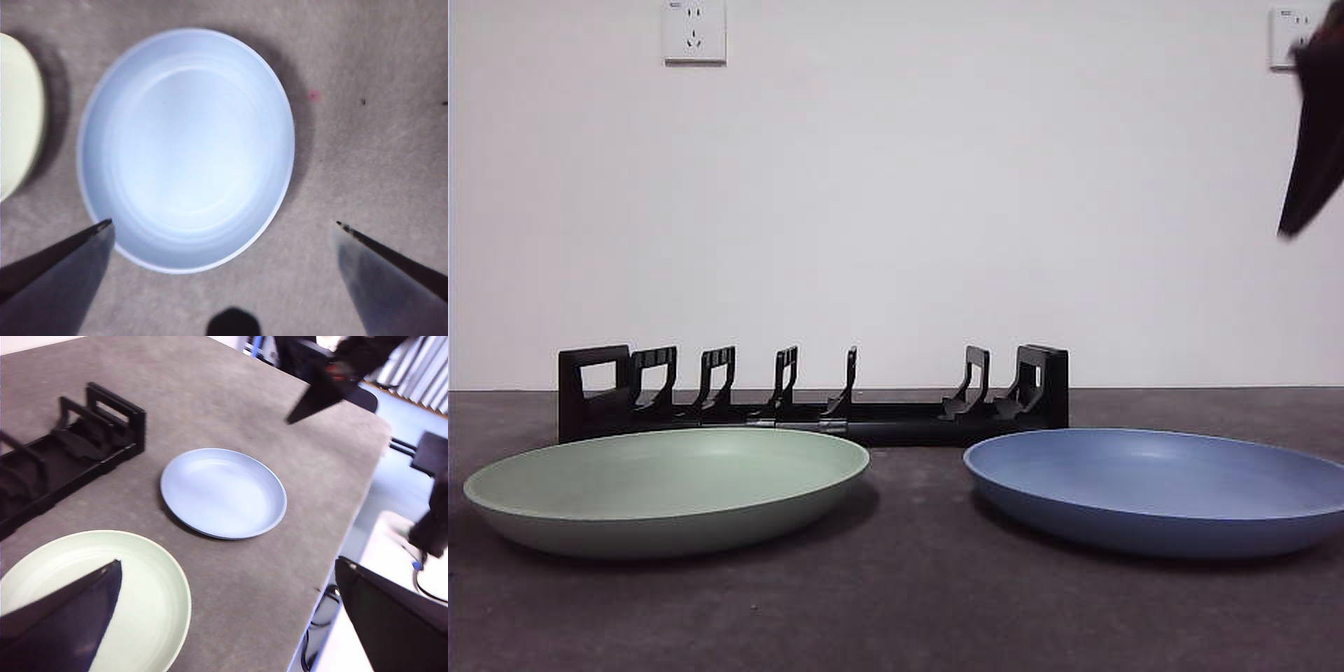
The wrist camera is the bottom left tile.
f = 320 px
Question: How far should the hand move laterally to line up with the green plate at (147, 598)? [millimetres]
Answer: 95 left

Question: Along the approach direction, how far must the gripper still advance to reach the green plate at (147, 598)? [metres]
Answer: 0.193

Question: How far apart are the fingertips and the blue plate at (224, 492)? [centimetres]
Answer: 39.3

